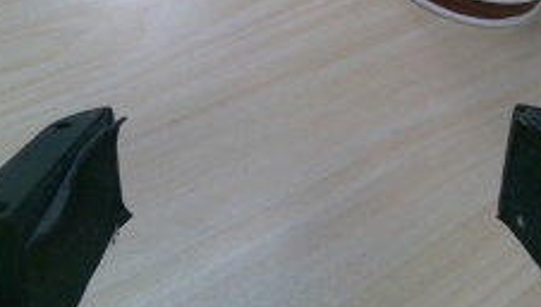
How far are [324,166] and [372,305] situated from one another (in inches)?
1.97

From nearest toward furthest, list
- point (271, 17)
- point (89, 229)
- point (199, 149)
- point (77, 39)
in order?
point (89, 229) → point (199, 149) → point (77, 39) → point (271, 17)

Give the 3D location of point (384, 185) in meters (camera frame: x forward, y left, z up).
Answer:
(0.186, -0.040, -0.011)

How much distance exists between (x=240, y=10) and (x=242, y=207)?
9.9cm

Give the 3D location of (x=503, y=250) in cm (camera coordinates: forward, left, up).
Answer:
(17.9, -7.8, -3.2)

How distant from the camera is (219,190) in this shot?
0.578 feet

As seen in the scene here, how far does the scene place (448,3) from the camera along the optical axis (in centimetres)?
24.2

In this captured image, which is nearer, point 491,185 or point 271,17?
point 491,185

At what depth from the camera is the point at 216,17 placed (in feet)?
0.737

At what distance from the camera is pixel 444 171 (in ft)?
0.637

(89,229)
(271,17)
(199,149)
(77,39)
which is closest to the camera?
(89,229)

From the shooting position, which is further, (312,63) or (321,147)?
(312,63)

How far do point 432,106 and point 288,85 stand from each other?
2.34 inches

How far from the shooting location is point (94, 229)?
3.44 inches

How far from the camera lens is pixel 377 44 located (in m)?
0.230

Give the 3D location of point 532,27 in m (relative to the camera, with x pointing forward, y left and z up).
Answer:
(0.253, -0.129, 0.062)

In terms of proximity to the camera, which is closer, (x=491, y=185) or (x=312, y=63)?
(x=491, y=185)

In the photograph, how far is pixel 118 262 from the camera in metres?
0.157

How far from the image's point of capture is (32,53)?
0.198m

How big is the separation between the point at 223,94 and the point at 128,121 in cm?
3.8

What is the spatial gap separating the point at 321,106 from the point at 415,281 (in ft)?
0.240

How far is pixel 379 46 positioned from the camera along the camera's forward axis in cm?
22.9

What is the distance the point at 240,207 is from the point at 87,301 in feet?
0.176
